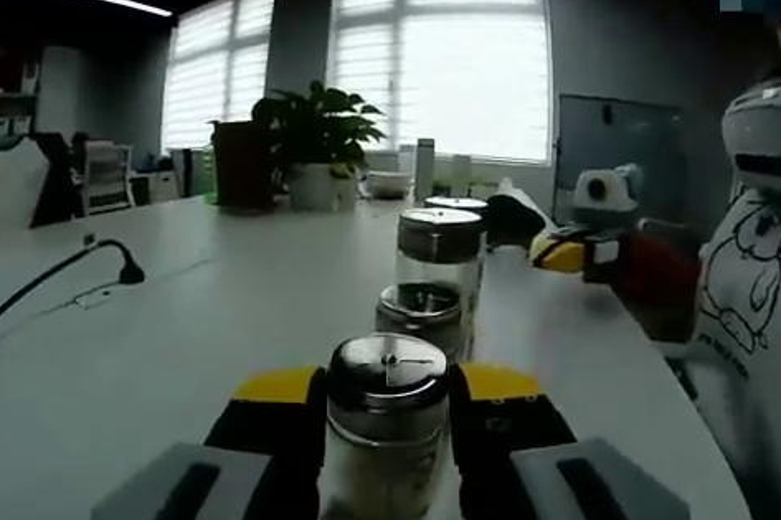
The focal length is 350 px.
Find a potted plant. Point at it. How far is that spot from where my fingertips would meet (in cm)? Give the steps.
Where the fingertips would meet: pixel (384, 348), depth ≈ 12.4 cm
Potted plant: pixel (319, 127), depth ≈ 94.4 cm
Ahead = object depth − fingertip depth = 94.4 − 12.4 = 82.0 cm
Right of the fingertips ≈ -20.1 cm
Down from the fingertips ≈ -29.5 cm
Straight-line distance = √(ahead² + right² + down²) = √(82.0² + (-20.1)² + (-29.5)²) = 89.4 cm
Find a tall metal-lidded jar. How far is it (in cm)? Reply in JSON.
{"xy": [388, 382], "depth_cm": 10.8}
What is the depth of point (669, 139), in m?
1.715
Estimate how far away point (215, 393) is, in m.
0.196
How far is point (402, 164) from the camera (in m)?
1.996
